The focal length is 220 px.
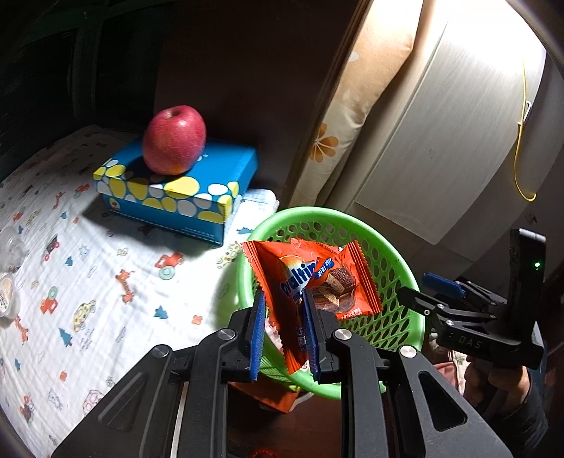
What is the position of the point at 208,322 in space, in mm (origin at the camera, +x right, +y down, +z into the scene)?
(-82, 92, 222)

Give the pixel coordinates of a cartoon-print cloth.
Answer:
[88, 282]

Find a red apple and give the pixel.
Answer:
(175, 141)

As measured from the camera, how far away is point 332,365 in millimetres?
67

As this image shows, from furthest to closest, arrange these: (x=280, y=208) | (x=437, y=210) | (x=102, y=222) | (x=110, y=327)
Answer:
1. (x=437, y=210)
2. (x=280, y=208)
3. (x=102, y=222)
4. (x=110, y=327)

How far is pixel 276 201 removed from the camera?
15.37 inches

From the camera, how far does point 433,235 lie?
0.617 m

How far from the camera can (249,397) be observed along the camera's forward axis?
393 mm

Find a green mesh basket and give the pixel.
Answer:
[300, 213]

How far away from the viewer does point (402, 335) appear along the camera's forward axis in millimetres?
253

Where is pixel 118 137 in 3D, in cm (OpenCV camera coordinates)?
(-45.6, -28.7, 42.8)

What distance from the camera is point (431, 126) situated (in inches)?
15.66

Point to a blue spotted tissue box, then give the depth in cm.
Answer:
[176,197], 22.9 cm

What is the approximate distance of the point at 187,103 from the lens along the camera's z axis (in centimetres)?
29.8

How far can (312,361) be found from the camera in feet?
0.244

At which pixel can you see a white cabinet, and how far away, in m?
(441, 141), 0.413 m

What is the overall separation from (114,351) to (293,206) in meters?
0.732

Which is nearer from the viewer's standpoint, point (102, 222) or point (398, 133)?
point (102, 222)

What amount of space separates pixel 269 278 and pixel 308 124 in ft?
0.885

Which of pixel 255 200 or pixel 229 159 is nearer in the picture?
pixel 229 159

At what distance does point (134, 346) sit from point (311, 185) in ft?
2.215

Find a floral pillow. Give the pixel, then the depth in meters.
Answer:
[353, 116], 0.520 meters

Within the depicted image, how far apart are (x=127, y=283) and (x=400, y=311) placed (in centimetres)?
39.0
